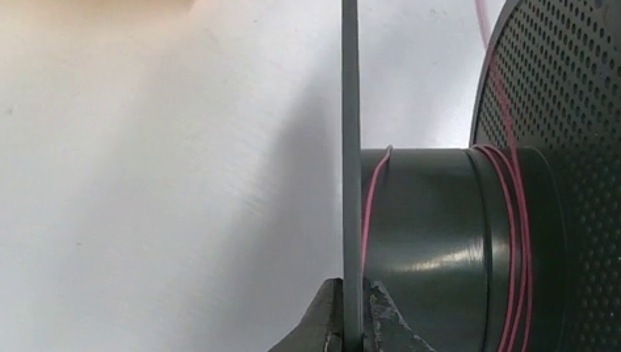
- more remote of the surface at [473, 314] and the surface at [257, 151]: The surface at [257, 151]
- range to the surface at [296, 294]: 33.8 centimetres
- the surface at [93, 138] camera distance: 34.1 centimetres
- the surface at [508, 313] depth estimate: 15.8 centimetres
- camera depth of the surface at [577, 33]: 15.1 centimetres
